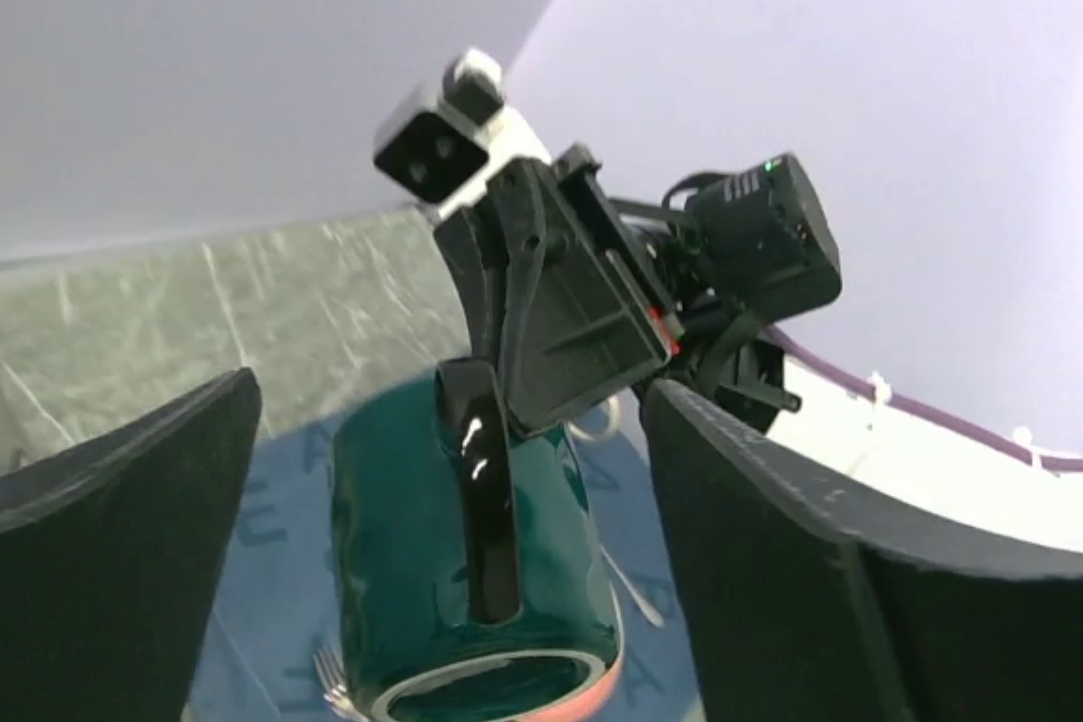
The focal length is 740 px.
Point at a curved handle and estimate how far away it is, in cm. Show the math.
Pixel: (470, 414)
Edges: (461, 360), (505, 620)
Span in the image = √((505 - 461)² + (620 - 360)²) = 264 px
True span ≈ 7.0 cm
Distance from the camera = focal length · true span / span in the image = 740 · 7.0 / 264 = 19.6 cm
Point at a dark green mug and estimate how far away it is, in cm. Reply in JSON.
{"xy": [478, 619], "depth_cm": 19.4}
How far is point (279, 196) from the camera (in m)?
0.838
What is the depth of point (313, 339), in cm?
78.4
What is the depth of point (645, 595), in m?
0.761
